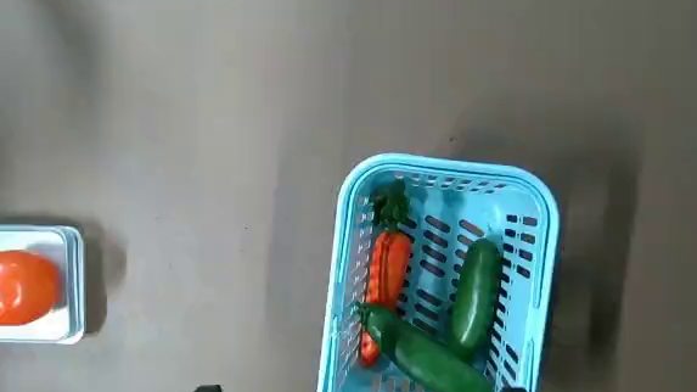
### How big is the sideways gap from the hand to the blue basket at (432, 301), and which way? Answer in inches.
right by 2.3 in

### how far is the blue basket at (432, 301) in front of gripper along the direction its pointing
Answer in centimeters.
approximately 41.6 cm

